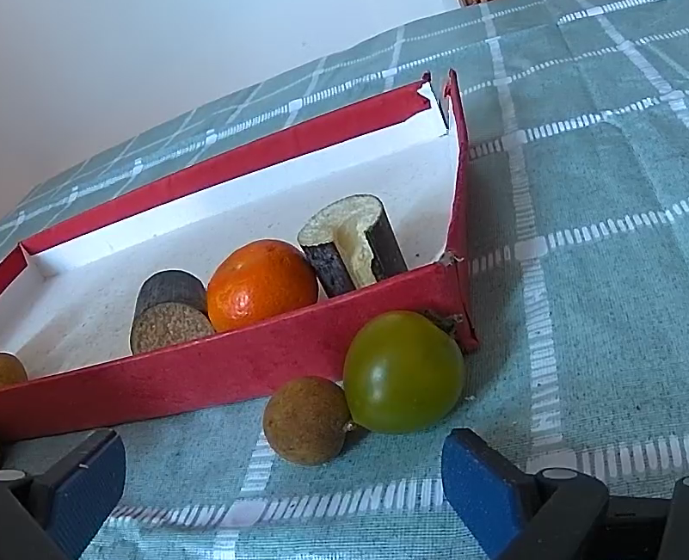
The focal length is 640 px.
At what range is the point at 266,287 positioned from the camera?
0.756ft

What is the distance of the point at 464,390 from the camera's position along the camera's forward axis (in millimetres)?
192

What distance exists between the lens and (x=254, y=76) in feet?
3.06

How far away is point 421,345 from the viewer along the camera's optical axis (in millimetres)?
172

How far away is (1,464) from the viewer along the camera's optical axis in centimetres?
25.8

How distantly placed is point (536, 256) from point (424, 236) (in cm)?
5.7

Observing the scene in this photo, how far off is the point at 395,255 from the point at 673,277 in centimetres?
10.3

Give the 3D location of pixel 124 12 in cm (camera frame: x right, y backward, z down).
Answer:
(-32.3, -86.8, -40.5)

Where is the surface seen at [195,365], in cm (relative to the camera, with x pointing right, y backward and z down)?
(-5.1, -21.8, 3.0)

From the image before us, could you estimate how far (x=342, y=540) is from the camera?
0.523ft

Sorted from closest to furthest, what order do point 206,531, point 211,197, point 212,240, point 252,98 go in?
1. point 206,531
2. point 212,240
3. point 211,197
4. point 252,98

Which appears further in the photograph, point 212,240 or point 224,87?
point 224,87

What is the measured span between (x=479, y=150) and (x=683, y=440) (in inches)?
8.37

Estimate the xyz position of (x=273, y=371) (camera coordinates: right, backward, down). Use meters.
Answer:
(-0.024, -0.217, 0.031)

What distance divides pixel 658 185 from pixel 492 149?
4.11 inches

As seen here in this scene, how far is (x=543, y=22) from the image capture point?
0.48m

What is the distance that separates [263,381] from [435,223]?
0.353 ft

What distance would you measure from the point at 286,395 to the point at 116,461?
7.0 cm

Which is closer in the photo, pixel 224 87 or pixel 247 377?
pixel 247 377

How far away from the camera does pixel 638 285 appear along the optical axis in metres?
0.19

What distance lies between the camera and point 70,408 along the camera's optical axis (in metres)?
0.24

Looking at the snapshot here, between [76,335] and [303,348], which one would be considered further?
[76,335]

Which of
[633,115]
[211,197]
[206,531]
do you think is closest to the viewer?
[206,531]
